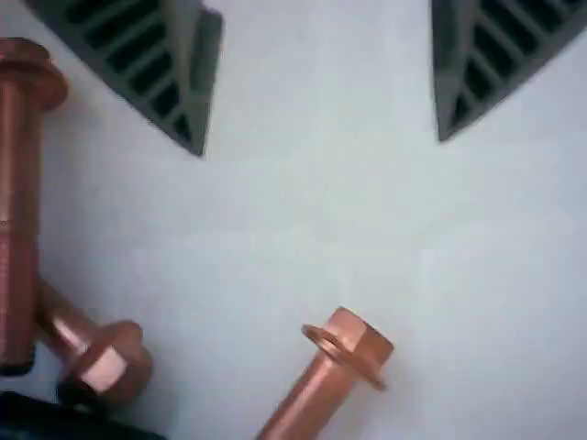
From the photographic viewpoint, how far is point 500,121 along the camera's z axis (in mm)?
185

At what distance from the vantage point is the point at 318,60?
0.583 feet

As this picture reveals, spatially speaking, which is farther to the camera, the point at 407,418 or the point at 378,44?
the point at 407,418

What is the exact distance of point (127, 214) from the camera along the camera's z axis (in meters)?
0.20

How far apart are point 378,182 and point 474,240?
0.06m

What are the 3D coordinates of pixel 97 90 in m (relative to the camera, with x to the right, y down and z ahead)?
(-0.081, -0.054, 0.183)

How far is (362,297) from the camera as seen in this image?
0.22m

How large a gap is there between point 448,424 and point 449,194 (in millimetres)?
142

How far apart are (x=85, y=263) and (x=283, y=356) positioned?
115 mm

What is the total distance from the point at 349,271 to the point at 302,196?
4.8 centimetres

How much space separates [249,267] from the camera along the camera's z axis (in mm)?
213

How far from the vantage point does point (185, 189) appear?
0.653ft

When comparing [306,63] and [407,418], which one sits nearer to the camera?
[306,63]

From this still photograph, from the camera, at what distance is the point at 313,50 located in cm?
17.6

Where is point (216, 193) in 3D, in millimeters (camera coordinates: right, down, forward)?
(-32, -10, 200)

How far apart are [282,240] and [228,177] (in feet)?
0.14

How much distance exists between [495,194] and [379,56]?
8.5cm

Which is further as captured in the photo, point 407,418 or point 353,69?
point 407,418

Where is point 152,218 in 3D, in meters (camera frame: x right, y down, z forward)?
(-0.064, 0.002, 0.204)

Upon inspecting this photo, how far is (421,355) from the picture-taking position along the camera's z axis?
0.760ft

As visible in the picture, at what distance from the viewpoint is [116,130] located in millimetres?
189
